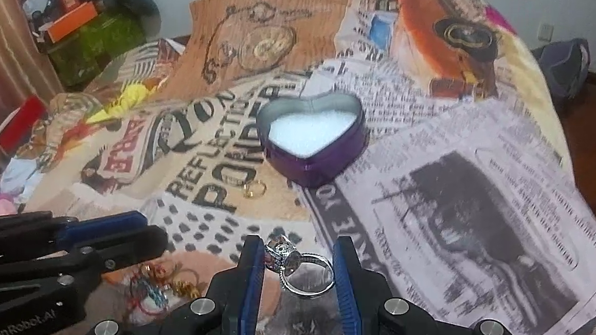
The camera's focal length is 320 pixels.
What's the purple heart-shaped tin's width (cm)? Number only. 9.3
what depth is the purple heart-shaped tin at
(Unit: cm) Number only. 25.4
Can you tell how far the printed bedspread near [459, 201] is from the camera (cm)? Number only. 21.7
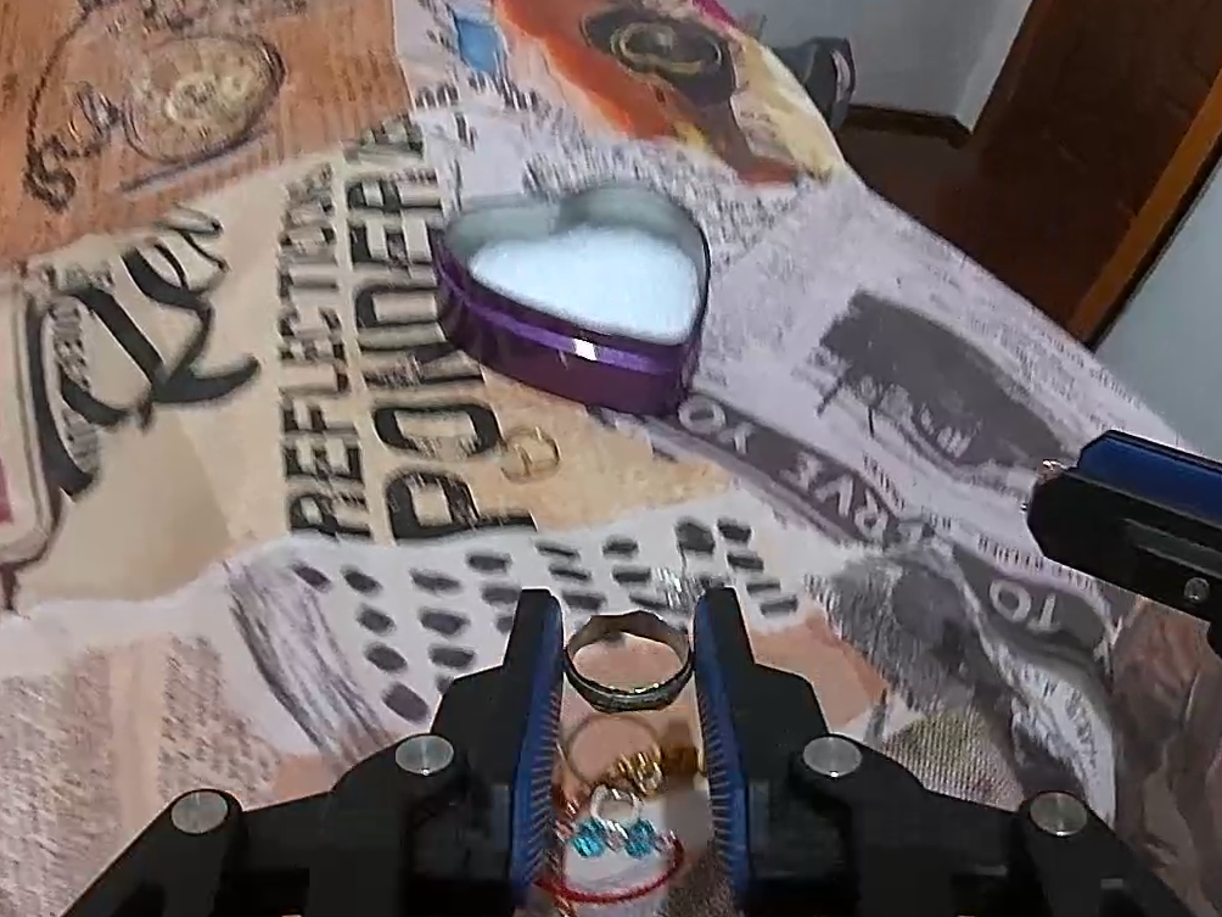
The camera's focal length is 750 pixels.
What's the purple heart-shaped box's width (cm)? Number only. 9.3
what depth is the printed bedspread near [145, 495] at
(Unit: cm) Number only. 19.2
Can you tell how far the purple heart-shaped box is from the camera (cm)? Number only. 24.1
